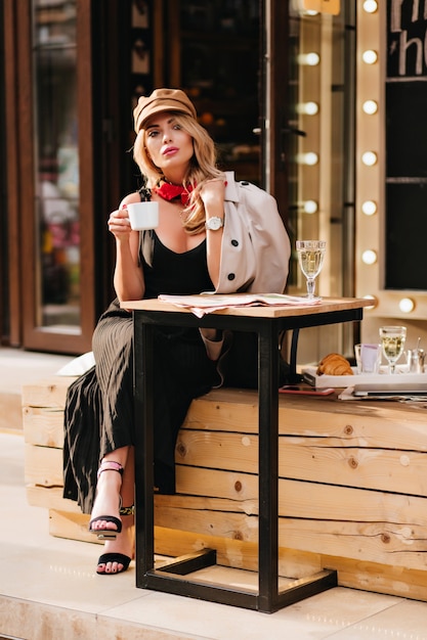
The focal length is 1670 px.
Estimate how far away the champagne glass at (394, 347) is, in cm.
468.0
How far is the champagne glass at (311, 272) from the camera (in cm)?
457.9
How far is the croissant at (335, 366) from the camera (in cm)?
489.6
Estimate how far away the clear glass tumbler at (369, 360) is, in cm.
484.0
